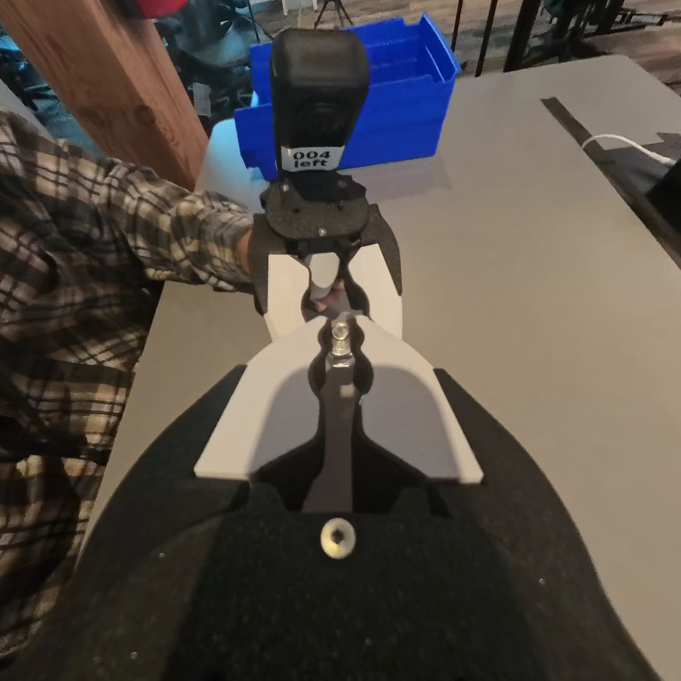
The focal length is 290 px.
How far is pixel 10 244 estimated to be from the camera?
258 mm

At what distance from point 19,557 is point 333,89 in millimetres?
386

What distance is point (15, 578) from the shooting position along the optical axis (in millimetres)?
221

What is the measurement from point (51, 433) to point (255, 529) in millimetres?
323

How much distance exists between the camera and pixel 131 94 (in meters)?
0.535

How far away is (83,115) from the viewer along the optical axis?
564 mm

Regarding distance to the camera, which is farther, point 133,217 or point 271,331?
point 133,217

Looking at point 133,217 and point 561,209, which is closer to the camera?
point 133,217

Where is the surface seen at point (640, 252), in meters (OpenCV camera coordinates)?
(0.323, -0.095, 0.308)

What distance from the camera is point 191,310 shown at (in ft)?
1.128

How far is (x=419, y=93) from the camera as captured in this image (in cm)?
35.5

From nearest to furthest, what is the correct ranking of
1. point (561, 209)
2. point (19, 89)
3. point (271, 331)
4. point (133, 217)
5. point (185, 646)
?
point (185, 646) < point (271, 331) < point (133, 217) < point (561, 209) < point (19, 89)

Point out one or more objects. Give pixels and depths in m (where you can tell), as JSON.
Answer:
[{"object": "wooden post", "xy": [110, 73], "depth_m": 0.510}, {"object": "white cable", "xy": [645, 150]}, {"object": "bolt", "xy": [341, 341], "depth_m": 0.137}, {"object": "blue plastic bin", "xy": [405, 92], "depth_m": 0.351}]

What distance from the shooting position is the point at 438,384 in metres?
0.088

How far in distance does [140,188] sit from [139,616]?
0.410 metres

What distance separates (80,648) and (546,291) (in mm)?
373

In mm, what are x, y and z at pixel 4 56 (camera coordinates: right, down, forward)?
(-2687, -2269, 2286)

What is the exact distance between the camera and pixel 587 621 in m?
0.044
